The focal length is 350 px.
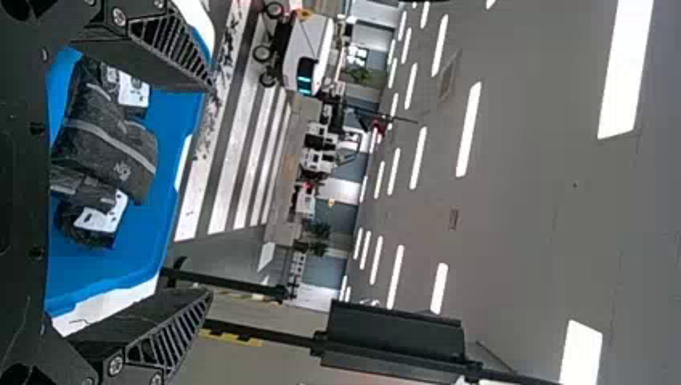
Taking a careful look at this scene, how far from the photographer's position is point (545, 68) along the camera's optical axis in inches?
123.69

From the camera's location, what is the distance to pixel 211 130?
2.806 m

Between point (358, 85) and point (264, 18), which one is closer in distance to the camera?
point (264, 18)

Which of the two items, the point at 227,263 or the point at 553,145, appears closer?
the point at 553,145

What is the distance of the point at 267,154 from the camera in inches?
210.44

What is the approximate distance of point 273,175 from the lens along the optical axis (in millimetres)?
6355

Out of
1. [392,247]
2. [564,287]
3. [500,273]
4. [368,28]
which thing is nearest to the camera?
[564,287]

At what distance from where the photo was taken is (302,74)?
141.70 inches

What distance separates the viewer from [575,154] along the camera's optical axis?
8.086ft

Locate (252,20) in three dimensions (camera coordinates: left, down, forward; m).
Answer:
(0.832, -1.626, 3.273)

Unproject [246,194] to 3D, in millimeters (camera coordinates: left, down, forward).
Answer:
(1210, 47, 4461)

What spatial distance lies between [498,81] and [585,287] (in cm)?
277.5

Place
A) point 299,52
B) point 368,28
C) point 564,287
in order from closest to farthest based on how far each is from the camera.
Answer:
point 564,287, point 299,52, point 368,28

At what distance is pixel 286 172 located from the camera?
736.8 cm

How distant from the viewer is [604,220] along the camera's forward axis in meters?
2.074

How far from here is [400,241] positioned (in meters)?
7.012

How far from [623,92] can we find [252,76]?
3.158m

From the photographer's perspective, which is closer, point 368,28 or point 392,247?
point 392,247

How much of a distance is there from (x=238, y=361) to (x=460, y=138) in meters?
4.048

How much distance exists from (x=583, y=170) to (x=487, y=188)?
1.448 meters

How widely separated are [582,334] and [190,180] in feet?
9.161

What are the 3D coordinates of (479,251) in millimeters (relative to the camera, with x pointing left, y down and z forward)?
(-1451, 629, 3634)

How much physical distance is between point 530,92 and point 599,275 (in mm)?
1945
